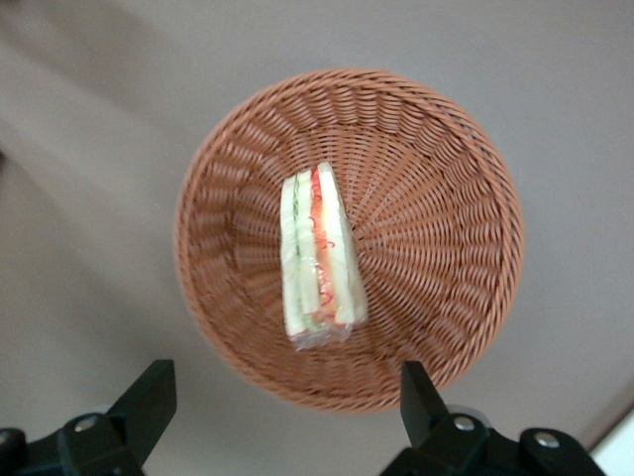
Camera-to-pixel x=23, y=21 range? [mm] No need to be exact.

385

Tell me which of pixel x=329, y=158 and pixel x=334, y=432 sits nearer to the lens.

pixel x=329, y=158

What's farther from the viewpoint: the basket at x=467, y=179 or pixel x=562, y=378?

pixel x=562, y=378

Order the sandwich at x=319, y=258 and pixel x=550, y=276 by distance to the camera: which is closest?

sandwich at x=319, y=258

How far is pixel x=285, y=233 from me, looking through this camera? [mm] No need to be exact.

312

